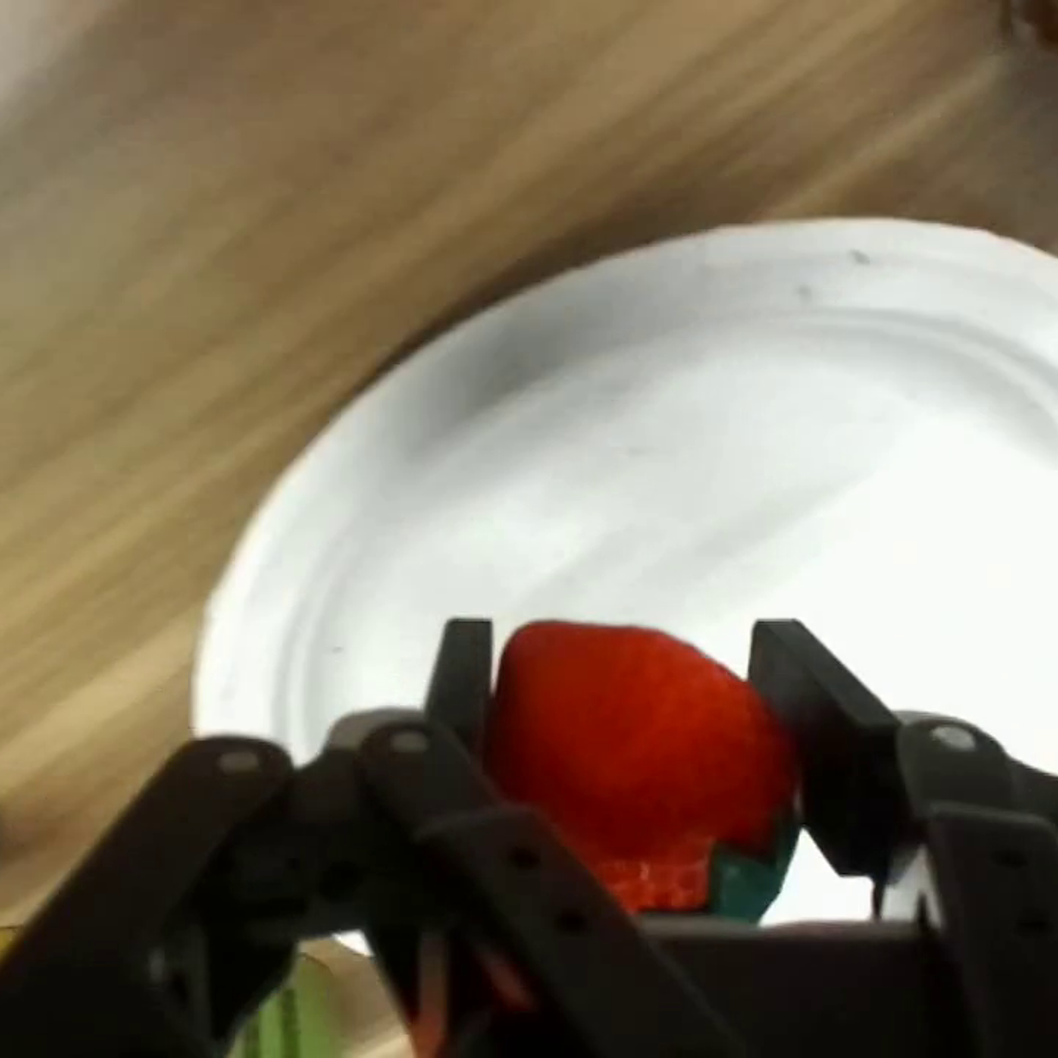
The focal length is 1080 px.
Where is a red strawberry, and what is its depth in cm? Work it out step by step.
Position in the image: (635, 744)
Edge pixels: (514, 634), (748, 853)
Size in pixels = √((748 − 514)² + (853 − 634)²) = 320 px
Actual size ≈ 4.5 cm
Distance from the camera = focal length × actual size / size in pixels = 1080 × 4.5 / 320 = 15.2 cm
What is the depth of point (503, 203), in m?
0.188
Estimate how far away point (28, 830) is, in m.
0.261
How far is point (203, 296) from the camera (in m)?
0.191
